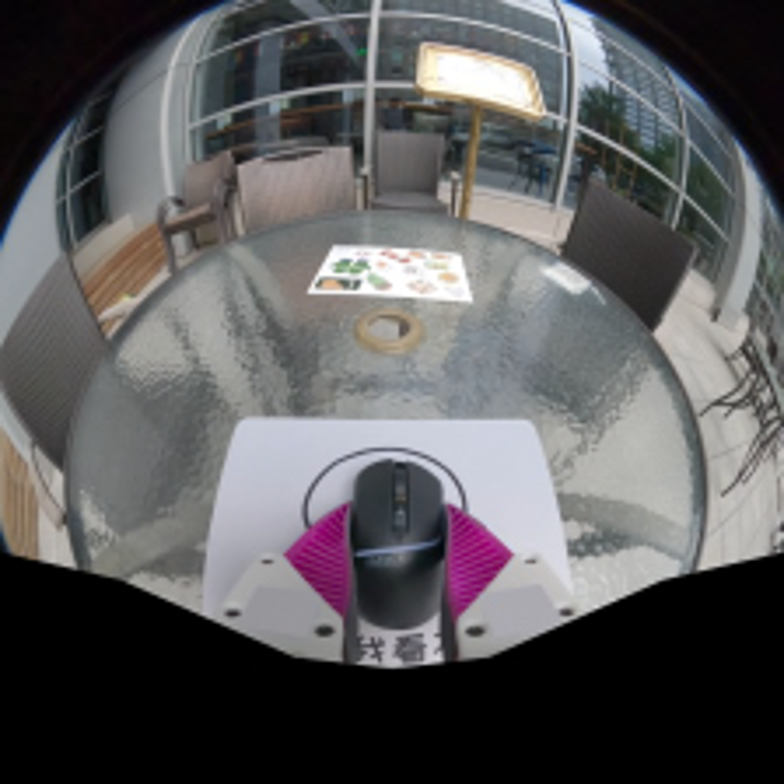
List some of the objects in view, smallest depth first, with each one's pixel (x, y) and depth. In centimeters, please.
white board: [271, 467]; 22.7 cm
sticker sheet: [369, 271]; 42.8 cm
gray wicker chair: [299, 183]; 101.4 cm
gray wicker chair: [201, 211]; 182.2 cm
gray wicker chair: [407, 166]; 187.9 cm

